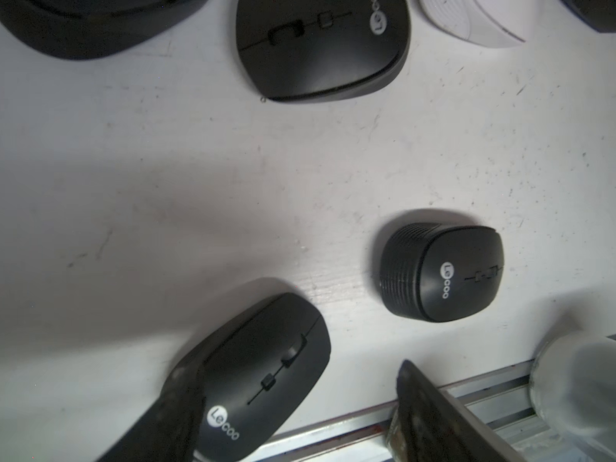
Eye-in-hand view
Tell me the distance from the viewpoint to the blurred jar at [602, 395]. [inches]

8.1 in

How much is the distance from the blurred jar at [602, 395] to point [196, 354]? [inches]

11.6 in

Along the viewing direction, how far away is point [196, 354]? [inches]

5.4 in

